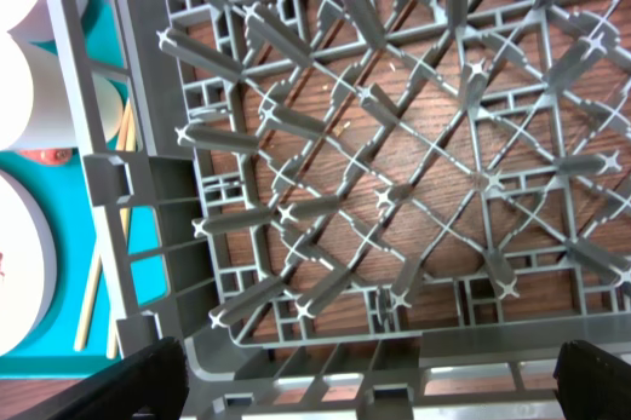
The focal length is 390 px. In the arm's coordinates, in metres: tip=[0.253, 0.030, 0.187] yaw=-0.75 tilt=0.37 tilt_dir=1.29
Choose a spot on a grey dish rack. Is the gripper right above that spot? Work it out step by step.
Grey dish rack: pixel (311, 379)
Where the gripper would land: (419, 237)
Error right in the picture ≈ -0.062 m
Error up in the picture ≈ -0.084 m
Picture right, in the arm's axes = (cos(yaw), sin(yaw)) = (cos(-0.75), sin(-0.75)) = (0.732, -0.682)
Picture up, in the arm's axes = (-sin(yaw), cos(yaw)) = (0.682, 0.732)
Move = error right × picture right + error up × picture up = -0.062 × (0.732, -0.682) + (-0.084) × (0.682, 0.732) = (-0.103, -0.019) m
Goal = tip + move = (0.253, 0.030) + (-0.103, -0.019) = (0.150, 0.011) m
Distance to move = √((-0.103)² + (-0.019)²) = 0.105 m
Lined up (within 0.02 m)? 0.105 ≥ 0.02, so no
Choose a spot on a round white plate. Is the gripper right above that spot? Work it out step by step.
Round white plate: pixel (21, 291)
Where the gripper would land: (419, 237)
Error right in the picture ≈ -0.359 m
Error up in the picture ≈ -0.061 m
Picture right, in the arm's axes = (cos(yaw), sin(yaw)) = (cos(-0.75), sin(-0.75)) = (0.732, -0.682)
Picture up, in the arm's axes = (-sin(yaw), cos(yaw)) = (0.682, 0.732)
Move = error right × picture right + error up × picture up = -0.359 × (0.732, -0.682) + (-0.061) × (0.682, 0.732) = (-0.304, 0.200) m
Goal = tip + move = (0.253, 0.030) + (-0.304, 0.200) = (-0.051, 0.230) m
Distance to move = √((-0.304)² + 0.200²) = 0.364 m
Lined up (within 0.02 m)? 0.364 ≥ 0.02, so no
